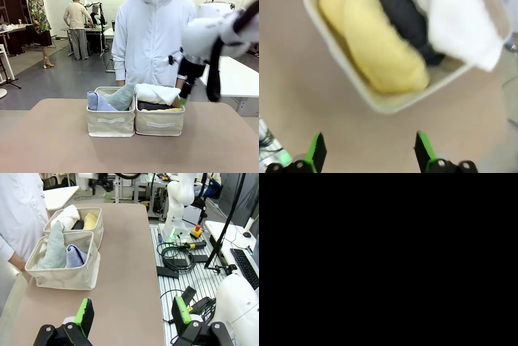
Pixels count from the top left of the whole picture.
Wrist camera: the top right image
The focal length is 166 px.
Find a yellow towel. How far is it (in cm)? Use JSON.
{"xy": [372, 56], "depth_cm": 24.3}
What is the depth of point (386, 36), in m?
0.235
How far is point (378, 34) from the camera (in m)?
0.233
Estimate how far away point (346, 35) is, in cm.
24.5
